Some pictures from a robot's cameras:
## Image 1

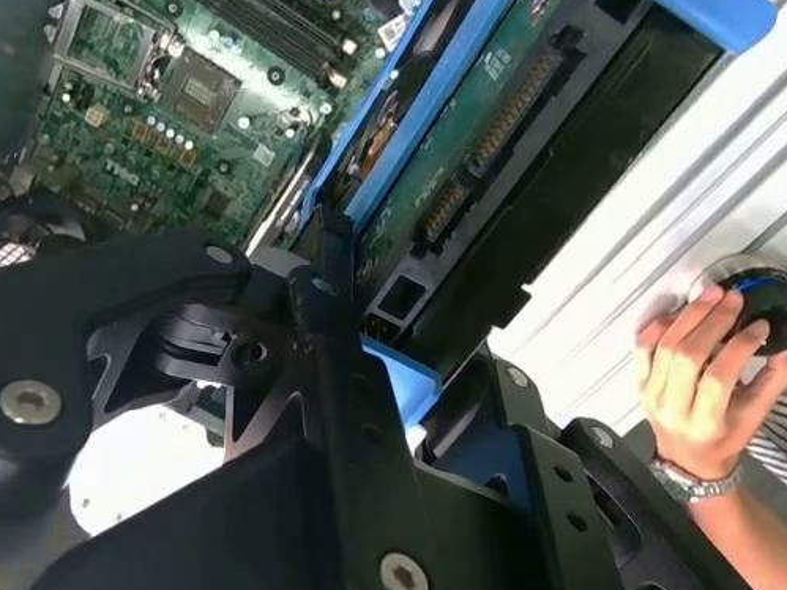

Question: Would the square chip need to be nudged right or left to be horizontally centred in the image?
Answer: Right.

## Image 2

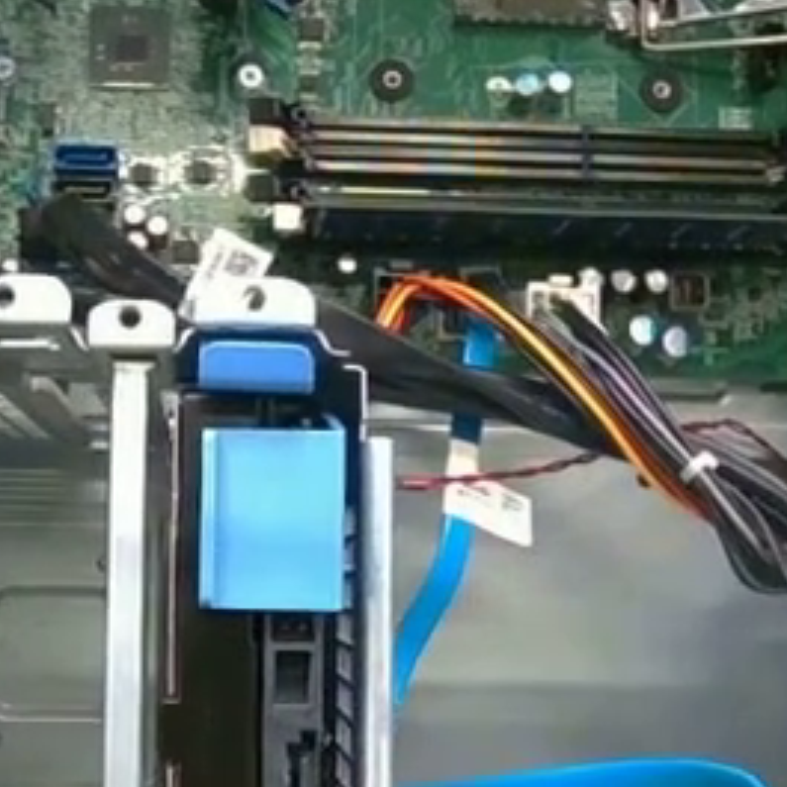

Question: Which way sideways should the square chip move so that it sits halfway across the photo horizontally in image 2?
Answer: Right.

